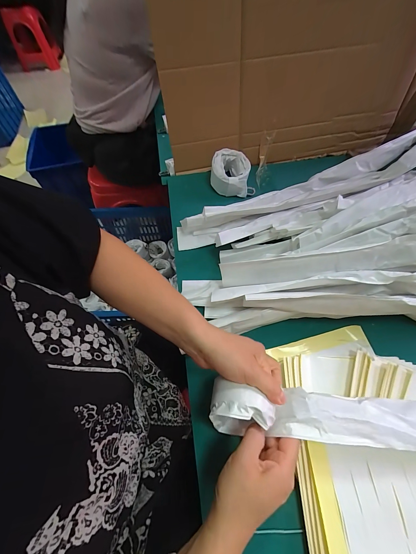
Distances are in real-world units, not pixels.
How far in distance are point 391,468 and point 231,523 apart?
219 mm

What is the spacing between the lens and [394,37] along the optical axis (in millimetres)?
492

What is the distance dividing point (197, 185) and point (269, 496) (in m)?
0.586

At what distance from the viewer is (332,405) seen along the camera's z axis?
27.2 cm

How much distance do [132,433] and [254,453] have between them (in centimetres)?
12.3

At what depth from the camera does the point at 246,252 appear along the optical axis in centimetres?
43.1

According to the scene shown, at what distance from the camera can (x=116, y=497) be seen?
190 mm

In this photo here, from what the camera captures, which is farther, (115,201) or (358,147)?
(115,201)

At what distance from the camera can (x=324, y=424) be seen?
0.260 metres

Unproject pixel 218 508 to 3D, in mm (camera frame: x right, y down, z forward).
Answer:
(10, 218, 221)

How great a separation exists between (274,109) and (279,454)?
64.2 centimetres

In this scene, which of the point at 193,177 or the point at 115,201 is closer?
the point at 193,177

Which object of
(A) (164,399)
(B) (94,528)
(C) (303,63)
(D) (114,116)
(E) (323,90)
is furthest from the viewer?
(D) (114,116)

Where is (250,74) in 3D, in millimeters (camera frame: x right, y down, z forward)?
(86, -409, 474)

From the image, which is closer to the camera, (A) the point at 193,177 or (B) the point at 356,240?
(B) the point at 356,240

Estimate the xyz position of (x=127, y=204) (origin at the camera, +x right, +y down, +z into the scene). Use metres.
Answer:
(-0.361, -0.327, 1.057)

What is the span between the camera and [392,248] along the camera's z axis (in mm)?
343

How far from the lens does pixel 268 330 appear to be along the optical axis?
0.386 meters

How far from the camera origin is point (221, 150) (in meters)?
0.550

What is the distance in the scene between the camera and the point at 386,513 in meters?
0.260

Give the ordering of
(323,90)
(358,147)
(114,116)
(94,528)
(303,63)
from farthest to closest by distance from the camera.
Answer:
(114,116), (358,147), (323,90), (303,63), (94,528)

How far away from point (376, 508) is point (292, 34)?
75.6 centimetres

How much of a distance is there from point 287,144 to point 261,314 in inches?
19.11
